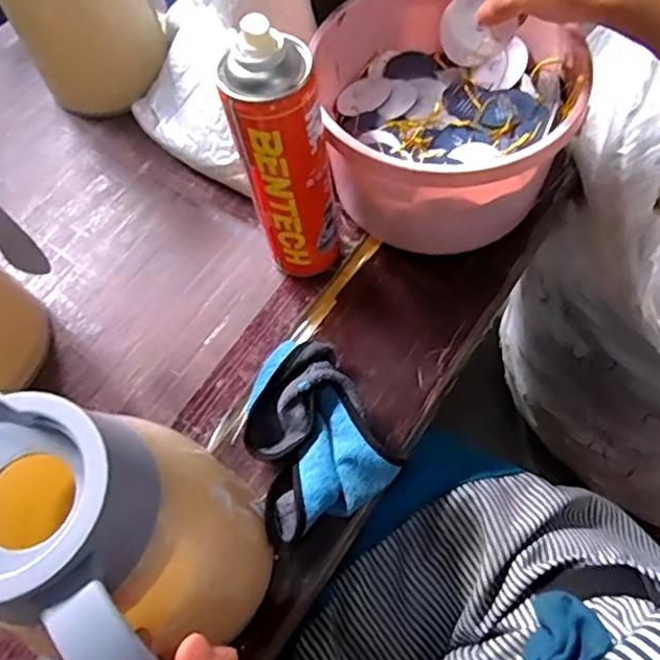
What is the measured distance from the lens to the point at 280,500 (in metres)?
0.456

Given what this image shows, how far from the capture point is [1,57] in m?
0.739

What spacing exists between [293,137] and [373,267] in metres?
0.172

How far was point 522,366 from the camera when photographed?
35.24 inches

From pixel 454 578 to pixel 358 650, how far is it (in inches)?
3.80

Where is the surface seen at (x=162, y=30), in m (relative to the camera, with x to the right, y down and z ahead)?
(-0.182, -0.327, 0.679)

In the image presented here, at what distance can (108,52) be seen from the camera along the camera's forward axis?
62.5cm

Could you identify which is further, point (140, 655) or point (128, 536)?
point (128, 536)

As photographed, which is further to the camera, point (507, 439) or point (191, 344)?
point (507, 439)

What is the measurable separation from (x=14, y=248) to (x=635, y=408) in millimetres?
650

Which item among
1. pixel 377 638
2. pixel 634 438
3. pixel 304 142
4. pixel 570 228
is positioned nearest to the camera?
pixel 304 142

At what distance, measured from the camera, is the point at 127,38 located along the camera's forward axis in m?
0.631

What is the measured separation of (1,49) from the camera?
0.741m

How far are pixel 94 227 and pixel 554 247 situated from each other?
0.494 metres

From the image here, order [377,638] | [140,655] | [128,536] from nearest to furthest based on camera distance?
[140,655]
[128,536]
[377,638]

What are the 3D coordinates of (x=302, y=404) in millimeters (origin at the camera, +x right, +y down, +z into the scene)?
(-20, 57, 465)

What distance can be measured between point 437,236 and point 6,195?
0.446m

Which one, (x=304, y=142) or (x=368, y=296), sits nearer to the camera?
(x=304, y=142)

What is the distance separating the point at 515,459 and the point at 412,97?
1189 millimetres

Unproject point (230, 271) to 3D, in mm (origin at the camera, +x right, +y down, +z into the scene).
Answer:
(-92, -54, 570)

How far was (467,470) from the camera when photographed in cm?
51.7

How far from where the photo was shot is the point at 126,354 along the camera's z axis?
0.544 meters
